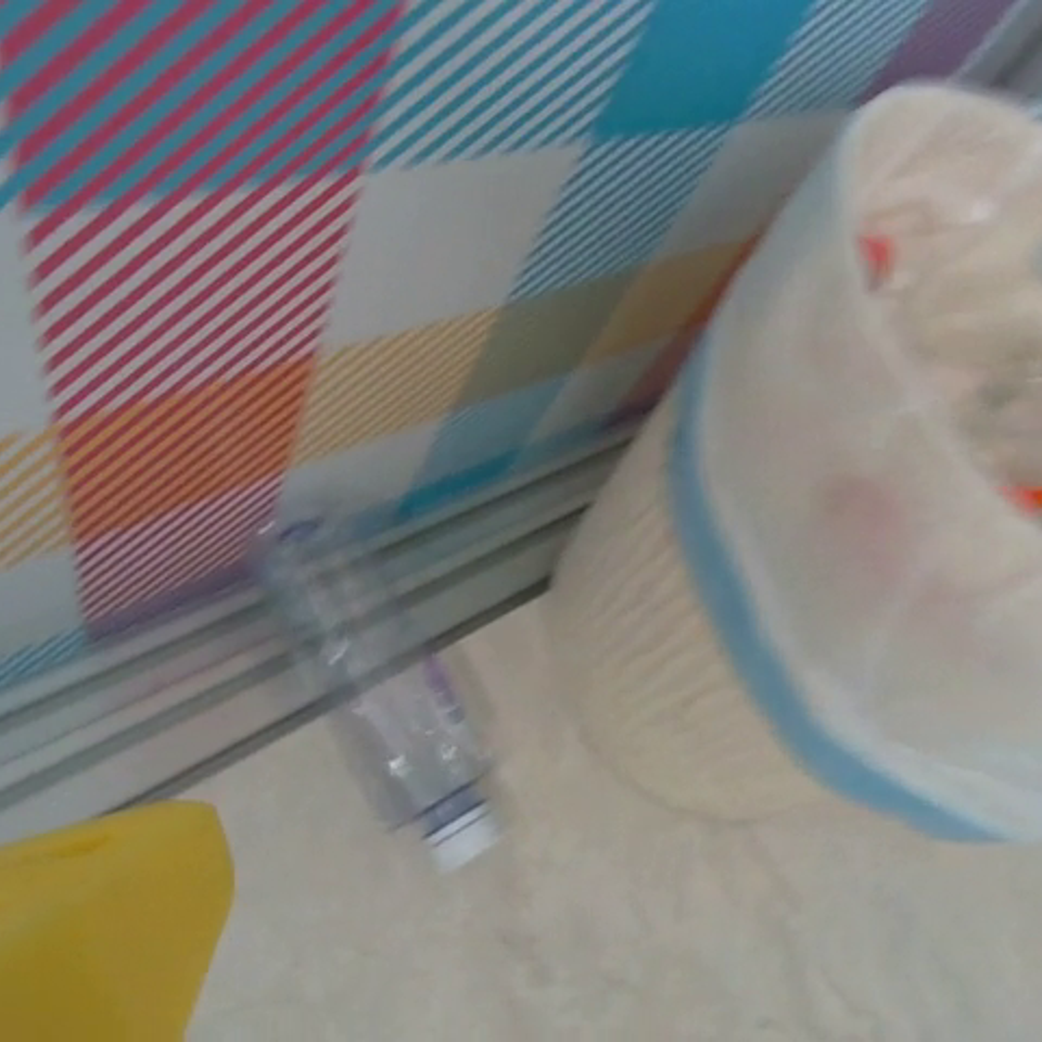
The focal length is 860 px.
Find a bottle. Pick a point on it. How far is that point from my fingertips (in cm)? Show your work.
Where the fingertips would meet: pixel (654, 846), depth ≈ 9.3 cm
Bottle: pixel (411, 750), depth ≈ 39.6 cm
Ahead = object depth − fingertip depth = 39.6 − 9.3 = 30.3 cm
Right of the fingertips ≈ -11.1 cm
Down from the fingertips ≈ 7.0 cm
Straight-line distance = √(ahead² + right² + down²) = √(30.3² + (-11.1)² + 7.0²) = 33.0 cm
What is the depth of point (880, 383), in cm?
24.1
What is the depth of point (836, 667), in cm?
27.0
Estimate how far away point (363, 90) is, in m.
0.219
